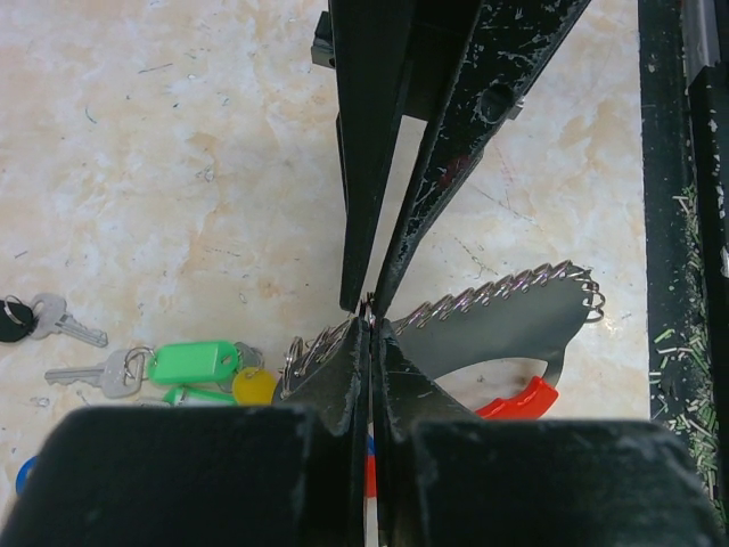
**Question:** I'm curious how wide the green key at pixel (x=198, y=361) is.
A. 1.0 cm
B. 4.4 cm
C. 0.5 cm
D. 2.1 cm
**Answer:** D.

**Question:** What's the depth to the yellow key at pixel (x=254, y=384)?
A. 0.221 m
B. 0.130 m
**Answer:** A.

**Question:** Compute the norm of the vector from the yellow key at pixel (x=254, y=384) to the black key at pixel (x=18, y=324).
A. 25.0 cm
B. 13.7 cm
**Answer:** B.

